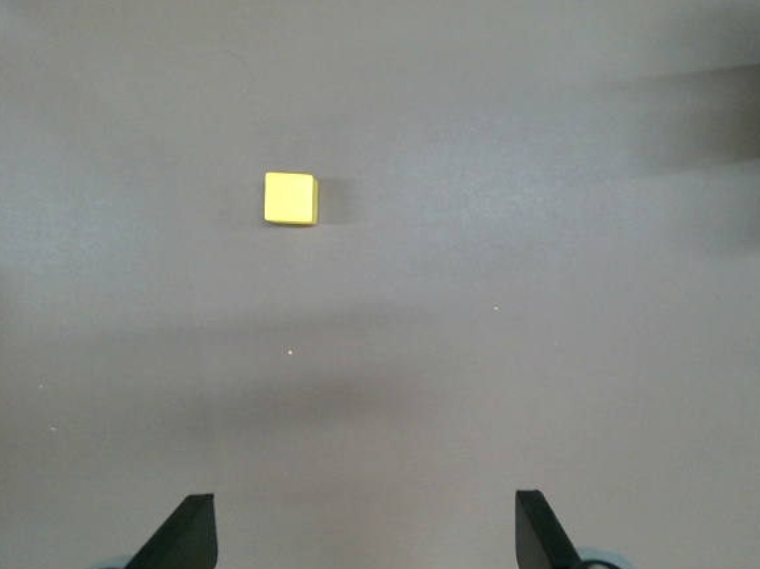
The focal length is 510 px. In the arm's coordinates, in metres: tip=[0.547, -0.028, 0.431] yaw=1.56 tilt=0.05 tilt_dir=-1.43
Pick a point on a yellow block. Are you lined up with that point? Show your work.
Yellow block: at (289, 191)
Where the gripper would land: (406, 320)
Offset right in the image ≈ -0.119 m
Offset up in the image ≈ 0.144 m
Image right, in the arm's axes = (cos(yaw), sin(yaw)) = (cos(1.56), sin(1.56)) = (0.011, 1.000)
Image up, in the arm's axes = (-sin(yaw), cos(yaw)) = (-1.000, 0.011)
Move = offset right * image right + offset up * image up = -0.119 * (0.011, 1.000) + 0.144 * (-1.000, 0.011) = (-0.145, -0.117) m
Target = tip + move = (0.547, -0.028) + (-0.145, -0.117) = (0.402, -0.145) m
Length of the move = sqrt((-0.145)^2 + (-0.117)^2) = 0.186 m
Lined up (within 0.02 m)? 0.186 >= 0.02, so no
